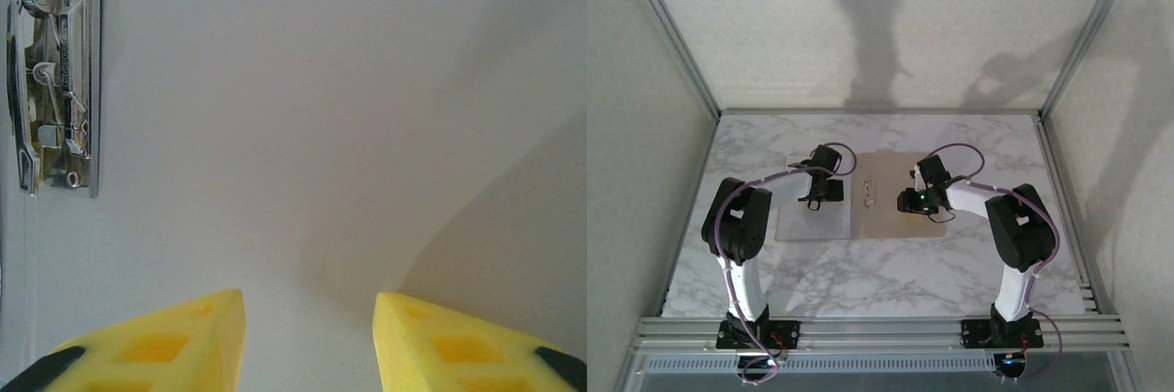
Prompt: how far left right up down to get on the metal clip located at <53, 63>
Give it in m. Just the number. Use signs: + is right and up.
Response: -0.09, 0.05

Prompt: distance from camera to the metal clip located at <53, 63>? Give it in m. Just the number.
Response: 0.13

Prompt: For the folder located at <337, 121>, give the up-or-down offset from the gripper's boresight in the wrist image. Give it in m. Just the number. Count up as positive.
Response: 0.04

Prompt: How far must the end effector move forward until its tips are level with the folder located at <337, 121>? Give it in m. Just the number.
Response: 0.02

